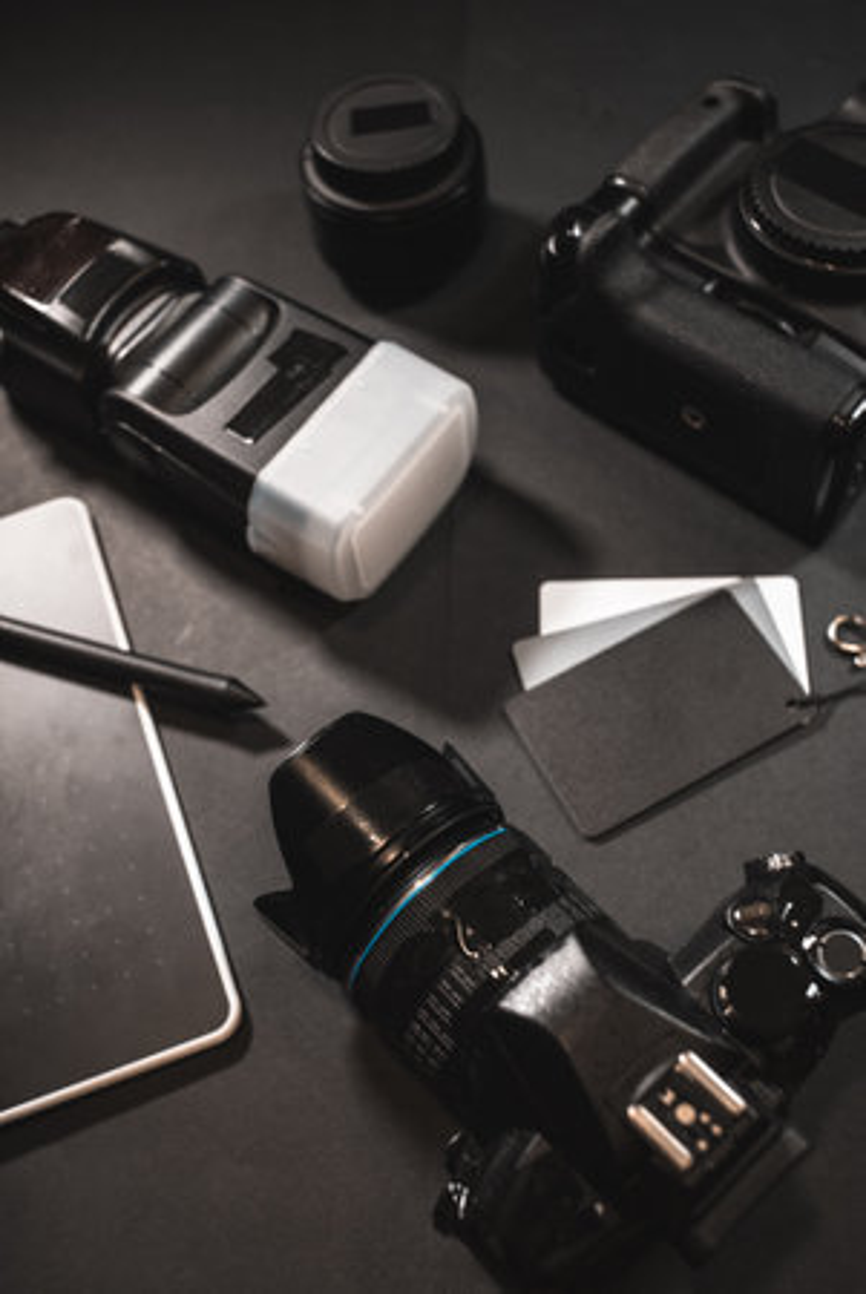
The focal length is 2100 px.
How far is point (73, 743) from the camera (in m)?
0.746
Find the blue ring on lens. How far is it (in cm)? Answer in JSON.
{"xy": [412, 895], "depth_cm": 64.3}
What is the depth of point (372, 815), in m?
0.648
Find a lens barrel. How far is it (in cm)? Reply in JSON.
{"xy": [415, 895], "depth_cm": 64.3}
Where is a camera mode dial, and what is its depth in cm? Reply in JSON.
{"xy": [766, 993], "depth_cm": 61.5}
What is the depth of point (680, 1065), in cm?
57.0
